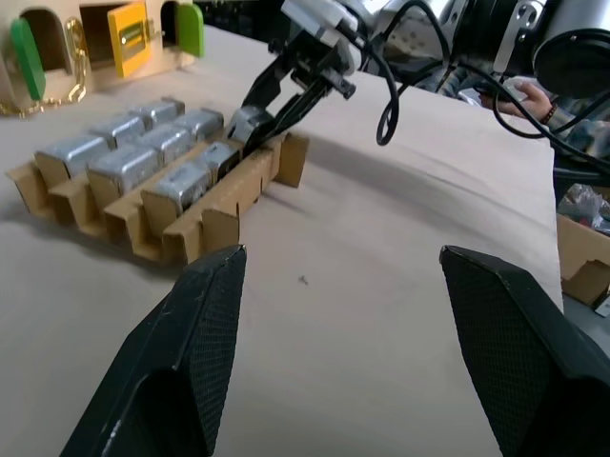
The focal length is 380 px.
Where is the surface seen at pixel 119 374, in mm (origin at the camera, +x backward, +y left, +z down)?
(-59, 29, 23)

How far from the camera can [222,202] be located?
264mm

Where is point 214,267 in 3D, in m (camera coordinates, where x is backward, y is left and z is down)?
(-0.081, 0.019, 0.008)

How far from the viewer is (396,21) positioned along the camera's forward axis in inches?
12.27

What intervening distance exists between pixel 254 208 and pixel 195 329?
10.35 inches

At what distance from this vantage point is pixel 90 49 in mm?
447

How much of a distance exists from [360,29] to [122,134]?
20.4cm

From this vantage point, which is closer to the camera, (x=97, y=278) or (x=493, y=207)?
(x=97, y=278)

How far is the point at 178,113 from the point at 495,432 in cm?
35.4

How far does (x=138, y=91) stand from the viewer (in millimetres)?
486

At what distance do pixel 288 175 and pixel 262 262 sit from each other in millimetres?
114

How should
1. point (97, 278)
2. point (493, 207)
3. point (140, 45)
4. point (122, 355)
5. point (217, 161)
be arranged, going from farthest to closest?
point (140, 45)
point (493, 207)
point (217, 161)
point (97, 278)
point (122, 355)

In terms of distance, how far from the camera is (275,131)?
32.4 centimetres

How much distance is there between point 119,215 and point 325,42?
0.641 ft

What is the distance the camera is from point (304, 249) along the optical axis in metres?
0.288

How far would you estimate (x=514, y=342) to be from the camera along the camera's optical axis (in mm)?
68

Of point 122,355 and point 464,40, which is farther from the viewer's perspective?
point 464,40

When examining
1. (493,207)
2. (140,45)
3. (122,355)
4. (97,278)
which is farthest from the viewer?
(140,45)

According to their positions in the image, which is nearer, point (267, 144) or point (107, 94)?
point (267, 144)

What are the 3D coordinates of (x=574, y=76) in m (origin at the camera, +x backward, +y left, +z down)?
(-0.283, -0.205, -0.118)

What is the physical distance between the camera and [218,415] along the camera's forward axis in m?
0.075

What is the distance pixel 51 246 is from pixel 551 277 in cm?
38.0

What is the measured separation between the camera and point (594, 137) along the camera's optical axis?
867 mm
